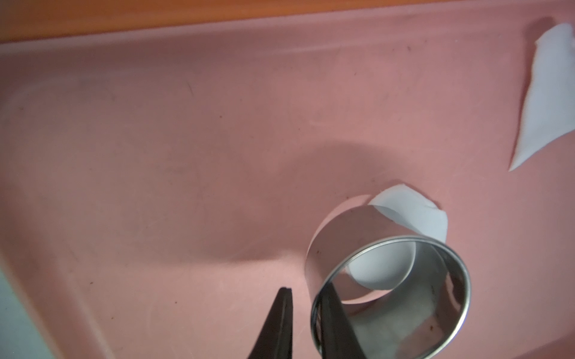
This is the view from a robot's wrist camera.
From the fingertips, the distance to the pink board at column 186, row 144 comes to 8.0 cm.
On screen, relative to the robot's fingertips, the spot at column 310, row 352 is lower.
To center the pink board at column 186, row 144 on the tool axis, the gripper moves 4.7 cm to the left and 6.0 cm up.
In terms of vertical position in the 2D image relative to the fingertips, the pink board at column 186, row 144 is further up.
